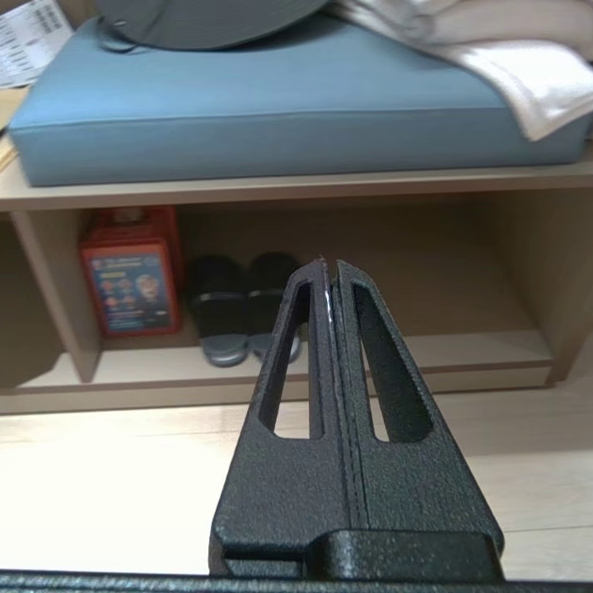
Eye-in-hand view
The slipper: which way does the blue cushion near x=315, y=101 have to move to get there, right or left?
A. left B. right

A. left

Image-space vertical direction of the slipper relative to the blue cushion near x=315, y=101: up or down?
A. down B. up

A. down

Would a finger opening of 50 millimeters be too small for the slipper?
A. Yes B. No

A. Yes

